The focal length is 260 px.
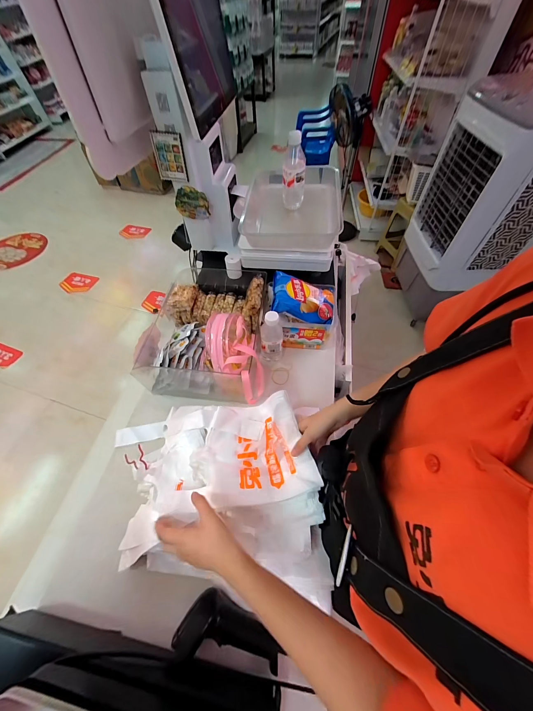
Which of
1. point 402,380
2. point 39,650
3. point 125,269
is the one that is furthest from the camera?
point 125,269

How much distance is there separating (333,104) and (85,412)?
2.221 metres

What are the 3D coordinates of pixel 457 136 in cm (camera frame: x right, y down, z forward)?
(86.1, -98.9, 117.4)

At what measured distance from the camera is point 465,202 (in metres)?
1.163

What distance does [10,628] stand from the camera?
366 millimetres

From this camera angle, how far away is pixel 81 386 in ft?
4.749

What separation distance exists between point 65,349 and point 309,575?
1987 mm

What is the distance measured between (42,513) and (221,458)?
120.5 centimetres

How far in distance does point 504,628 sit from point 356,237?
225.9 centimetres

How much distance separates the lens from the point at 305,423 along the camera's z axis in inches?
19.76

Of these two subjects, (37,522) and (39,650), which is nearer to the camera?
(39,650)

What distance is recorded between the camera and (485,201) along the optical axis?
3.427 feet

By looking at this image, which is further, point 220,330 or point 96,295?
point 96,295

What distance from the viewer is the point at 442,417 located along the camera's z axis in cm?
21.0

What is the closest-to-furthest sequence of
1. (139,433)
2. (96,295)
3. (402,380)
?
(402,380), (139,433), (96,295)

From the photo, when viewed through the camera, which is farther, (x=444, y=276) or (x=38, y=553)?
(x=444, y=276)

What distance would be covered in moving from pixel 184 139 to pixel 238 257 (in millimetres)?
277

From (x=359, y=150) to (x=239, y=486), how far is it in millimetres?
2199

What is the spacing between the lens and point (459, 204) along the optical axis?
46.81 inches

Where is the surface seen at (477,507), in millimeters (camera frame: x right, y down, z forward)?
(129, 93, 159)

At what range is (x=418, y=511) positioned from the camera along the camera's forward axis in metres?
0.196

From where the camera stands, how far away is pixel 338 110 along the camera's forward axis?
1.548 meters

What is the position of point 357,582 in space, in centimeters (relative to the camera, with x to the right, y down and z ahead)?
(8.2, 20.6, 23.6)
